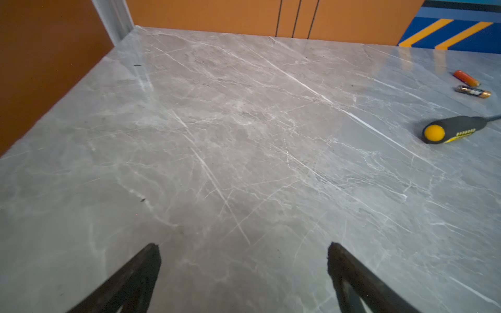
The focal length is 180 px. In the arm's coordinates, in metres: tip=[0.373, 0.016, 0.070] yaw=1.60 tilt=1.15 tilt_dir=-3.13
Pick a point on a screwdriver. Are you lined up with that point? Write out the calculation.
Screwdriver: pixel (449, 129)
Spot straight below the gripper: (239, 271)
Error right in the image ~ 0.245 m
Error up in the image ~ 0.127 m
Image right, in the arm's axes = (cos(yaw), sin(yaw)) = (cos(1.60), sin(1.60)) = (-0.029, 1.000)
Image up, in the arm's axes = (-sin(yaw), cos(yaw)) = (-1.000, -0.029)
Move = error right * image right + error up * image up = 0.245 * (-0.029, 1.000) + 0.127 * (-1.000, -0.029) = (-0.134, 0.241) m
Goal = tip + move = (0.373, 0.016) + (-0.134, 0.241) = (0.239, 0.257) m
Distance to move = sqrt((-0.134)**2 + 0.241**2) = 0.276 m
Lined up (within 0.02 m)? 0.276 >= 0.02, so no
